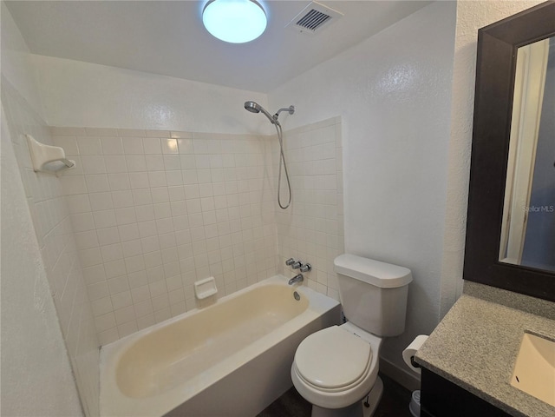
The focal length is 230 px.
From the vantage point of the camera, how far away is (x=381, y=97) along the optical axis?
4.48 ft

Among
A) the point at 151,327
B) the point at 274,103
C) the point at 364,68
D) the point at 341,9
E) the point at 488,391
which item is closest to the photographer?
the point at 488,391

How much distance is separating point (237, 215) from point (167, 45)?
130 cm

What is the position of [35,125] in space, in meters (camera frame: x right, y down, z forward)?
(-1.10, -0.38, 1.03)

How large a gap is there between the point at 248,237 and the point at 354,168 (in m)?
1.16

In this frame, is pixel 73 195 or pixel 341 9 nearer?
pixel 341 9

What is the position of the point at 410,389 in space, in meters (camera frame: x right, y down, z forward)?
(0.87, 1.18, 1.48)

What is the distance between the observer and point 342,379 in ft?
3.61

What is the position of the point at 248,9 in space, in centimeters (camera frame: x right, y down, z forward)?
(-13, -88, 100)

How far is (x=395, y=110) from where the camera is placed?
1.31 meters

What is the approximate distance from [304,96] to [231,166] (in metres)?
0.83

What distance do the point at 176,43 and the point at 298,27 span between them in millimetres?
693

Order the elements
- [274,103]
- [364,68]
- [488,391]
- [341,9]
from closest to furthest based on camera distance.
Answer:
[488,391] < [341,9] < [364,68] < [274,103]

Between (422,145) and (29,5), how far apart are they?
76.1 inches

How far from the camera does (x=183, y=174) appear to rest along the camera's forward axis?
1.78 meters

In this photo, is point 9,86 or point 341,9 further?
point 341,9

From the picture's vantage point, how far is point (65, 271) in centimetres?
101

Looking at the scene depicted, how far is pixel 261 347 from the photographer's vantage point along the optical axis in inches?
56.0

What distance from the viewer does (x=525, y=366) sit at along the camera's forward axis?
669 millimetres

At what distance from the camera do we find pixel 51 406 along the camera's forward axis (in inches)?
21.5

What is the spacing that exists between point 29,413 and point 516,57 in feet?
5.17

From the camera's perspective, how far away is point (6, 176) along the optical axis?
542 millimetres

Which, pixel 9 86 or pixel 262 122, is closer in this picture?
pixel 9 86
